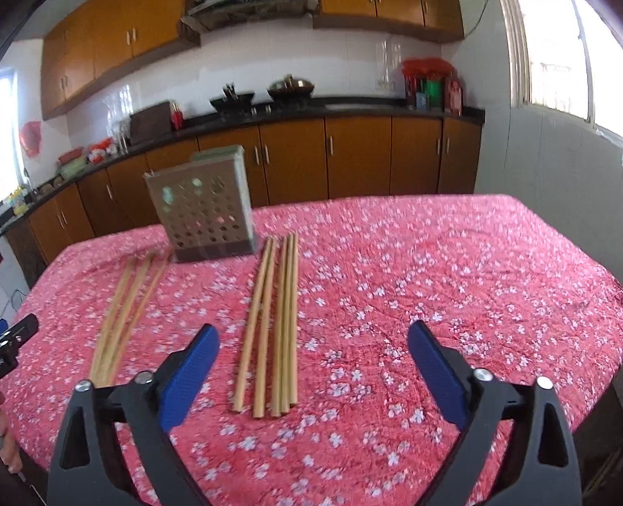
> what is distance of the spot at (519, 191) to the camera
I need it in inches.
Around 43.7 in.
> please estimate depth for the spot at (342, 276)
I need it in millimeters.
Around 290 mm.
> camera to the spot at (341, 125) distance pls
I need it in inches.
Roughly 51.0 in from the viewpoint.
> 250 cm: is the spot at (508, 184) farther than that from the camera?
No.
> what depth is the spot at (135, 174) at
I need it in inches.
It's 49.9 in away.
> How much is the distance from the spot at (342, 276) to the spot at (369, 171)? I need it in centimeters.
About 133.7 cm.
